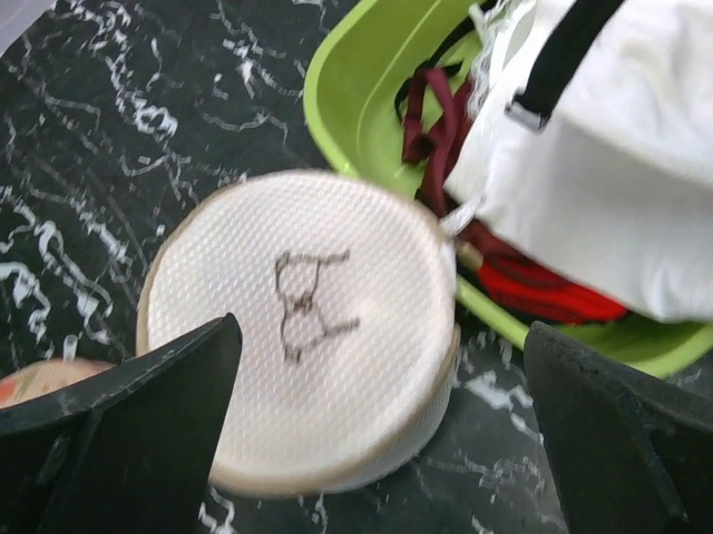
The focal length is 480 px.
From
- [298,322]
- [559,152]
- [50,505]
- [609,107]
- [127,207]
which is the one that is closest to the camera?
[50,505]

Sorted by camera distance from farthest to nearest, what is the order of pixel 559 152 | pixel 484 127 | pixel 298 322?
pixel 484 127, pixel 559 152, pixel 298 322

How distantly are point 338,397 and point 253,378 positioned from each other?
4.2 centimetres

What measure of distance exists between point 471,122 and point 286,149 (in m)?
0.149

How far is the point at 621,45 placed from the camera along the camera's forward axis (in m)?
0.206

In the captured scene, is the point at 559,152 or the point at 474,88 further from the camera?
the point at 474,88

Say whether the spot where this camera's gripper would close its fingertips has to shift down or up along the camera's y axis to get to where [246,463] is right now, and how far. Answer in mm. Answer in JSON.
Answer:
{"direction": "down", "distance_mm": 62}

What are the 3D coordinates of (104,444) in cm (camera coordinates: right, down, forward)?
(-4.1, 2.9, 8.1)

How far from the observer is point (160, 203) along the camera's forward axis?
388 mm

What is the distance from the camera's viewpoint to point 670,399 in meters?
0.080

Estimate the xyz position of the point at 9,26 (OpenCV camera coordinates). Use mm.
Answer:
(-320, -223, 464)

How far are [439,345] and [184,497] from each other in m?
0.117

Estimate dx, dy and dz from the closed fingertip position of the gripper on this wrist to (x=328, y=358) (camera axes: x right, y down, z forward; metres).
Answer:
(-0.019, 0.020, 0.063)

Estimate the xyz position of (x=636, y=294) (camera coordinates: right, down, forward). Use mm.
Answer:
(140, 14, 230)

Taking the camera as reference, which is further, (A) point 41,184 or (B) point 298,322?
(A) point 41,184

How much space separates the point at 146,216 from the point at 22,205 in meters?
0.116

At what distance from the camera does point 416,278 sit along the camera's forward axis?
0.708 feet

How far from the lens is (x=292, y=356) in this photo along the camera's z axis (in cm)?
21.8

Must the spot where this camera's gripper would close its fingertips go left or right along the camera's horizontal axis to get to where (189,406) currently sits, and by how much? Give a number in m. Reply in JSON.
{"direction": "left", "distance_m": 0.046}

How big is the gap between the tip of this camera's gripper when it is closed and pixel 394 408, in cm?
5.8

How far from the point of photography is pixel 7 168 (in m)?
0.427

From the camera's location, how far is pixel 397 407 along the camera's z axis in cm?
19.3

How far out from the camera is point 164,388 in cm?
10.1

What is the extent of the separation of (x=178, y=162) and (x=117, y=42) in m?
0.142

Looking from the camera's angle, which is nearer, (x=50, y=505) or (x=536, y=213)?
(x=50, y=505)

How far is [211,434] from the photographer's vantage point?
0.126 m

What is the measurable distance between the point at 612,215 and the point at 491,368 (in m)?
0.126
